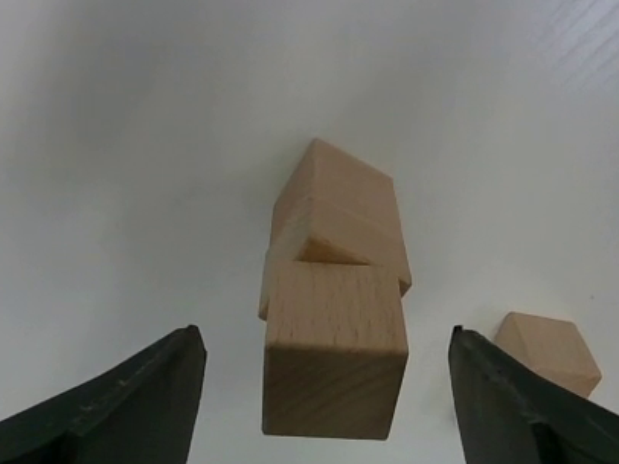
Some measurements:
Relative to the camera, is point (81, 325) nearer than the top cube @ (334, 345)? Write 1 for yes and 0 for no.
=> 0
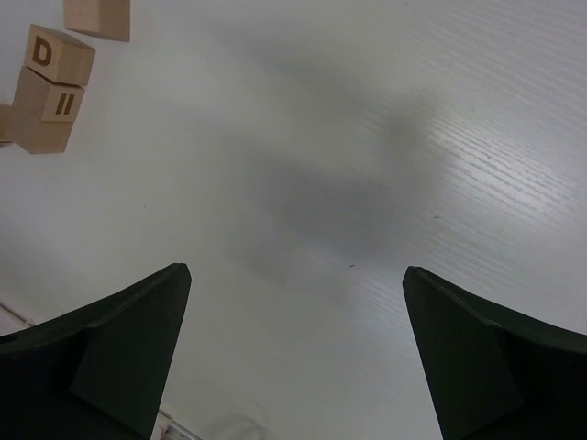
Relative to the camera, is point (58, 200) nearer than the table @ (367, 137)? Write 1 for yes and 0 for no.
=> 0
